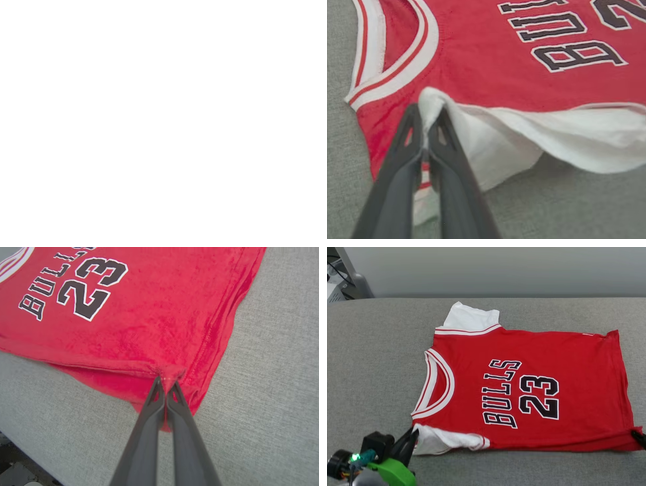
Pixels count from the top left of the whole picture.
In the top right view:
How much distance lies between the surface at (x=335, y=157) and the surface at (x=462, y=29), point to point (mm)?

Around 146 millimeters.

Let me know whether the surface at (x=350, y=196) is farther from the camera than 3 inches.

Yep.

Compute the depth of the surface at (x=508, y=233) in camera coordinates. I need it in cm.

Around 17.6 centimeters.

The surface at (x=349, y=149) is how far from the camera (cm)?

Around 16.7 centimeters.

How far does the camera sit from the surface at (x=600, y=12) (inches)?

Around 10.6 inches.

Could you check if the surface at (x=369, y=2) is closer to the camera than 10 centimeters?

Nope.

